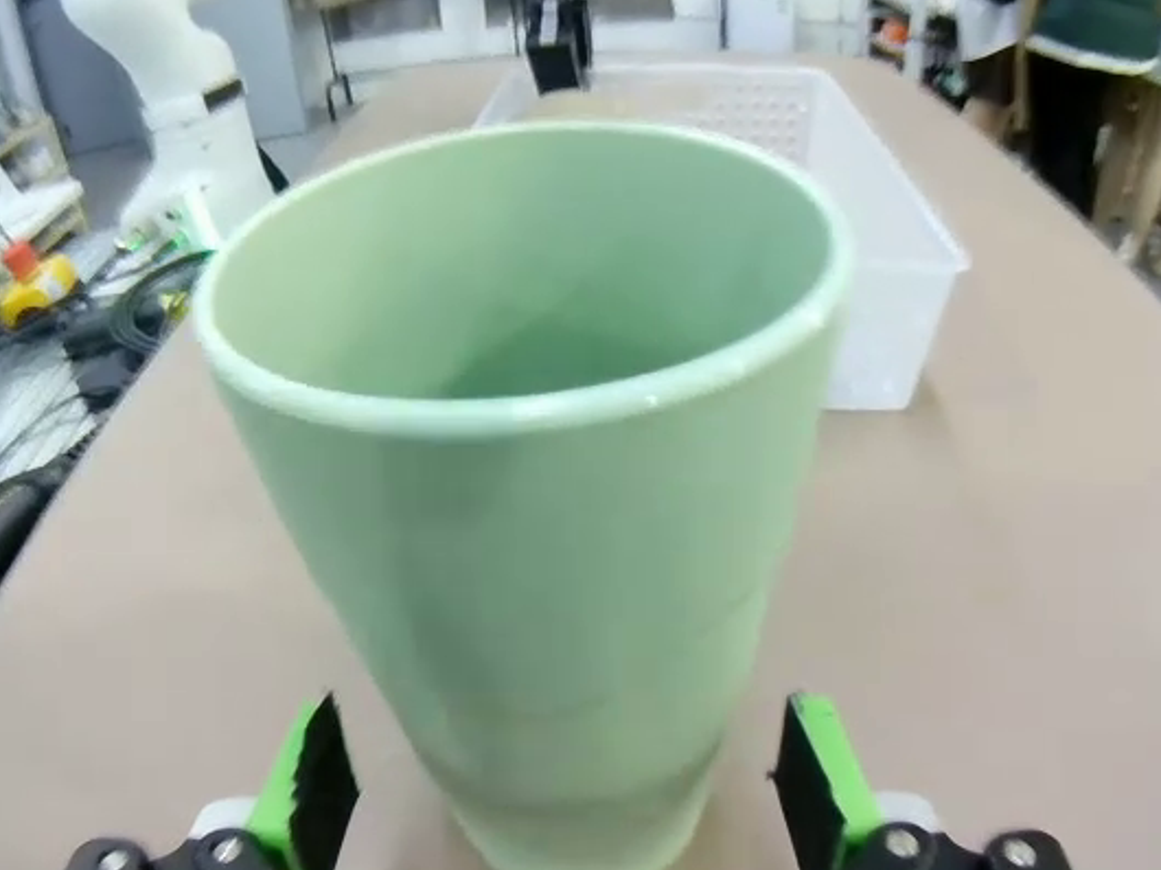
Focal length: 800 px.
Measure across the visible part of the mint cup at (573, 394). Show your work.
Actual span ≈ 10.7 cm
Edge pixels: (444, 136), (729, 704)
Span in pixels = √((729 − 444)² + (704 − 136)²) = 635 px
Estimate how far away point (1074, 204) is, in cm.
154.9
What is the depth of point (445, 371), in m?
0.15
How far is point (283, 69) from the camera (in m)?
3.16
